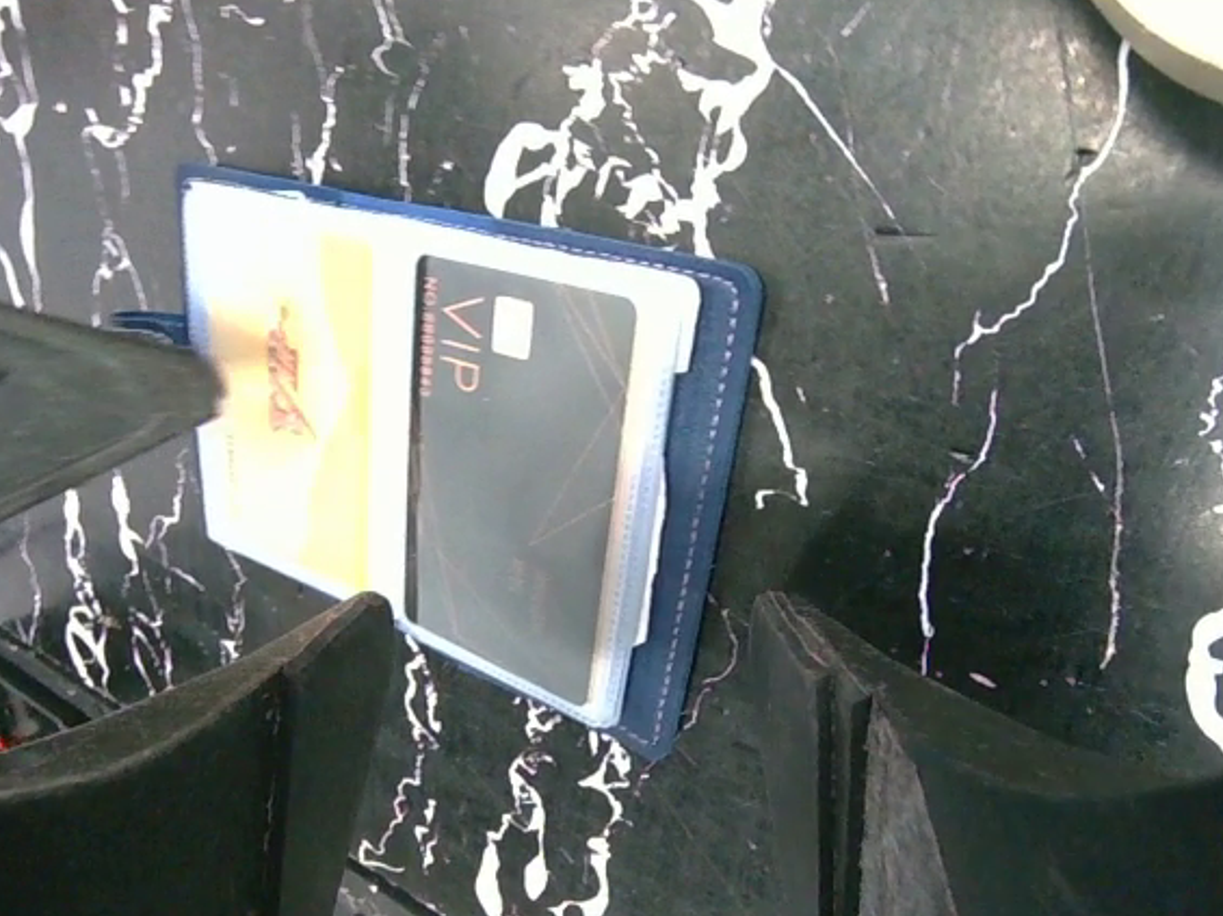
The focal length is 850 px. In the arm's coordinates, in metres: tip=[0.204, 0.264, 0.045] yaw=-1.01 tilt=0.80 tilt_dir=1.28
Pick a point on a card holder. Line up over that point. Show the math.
Card holder: pixel (708, 390)
Where the gripper would land: (634, 571)
Gap right in the image ~ 0.012 m
Gap up in the image ~ 0.036 m
Image right, in the arm's axes = (cos(yaw), sin(yaw)) = (cos(-1.01), sin(-1.01)) = (0.532, -0.847)
Image up, in the arm's axes = (-sin(yaw), cos(yaw)) = (0.847, 0.532)
Move = gap right * image right + gap up * image up = 0.012 * (0.532, -0.847) + 0.036 * (0.847, 0.532) = (0.037, 0.009) m
Target = tip + move = (0.204, 0.264) + (0.037, 0.009) = (0.241, 0.273) m
Length of the move = sqrt(0.037**2 + 0.009**2) = 0.038 m
Lined up before moving (within 0.02 m)? 0.038 >= 0.02, so no
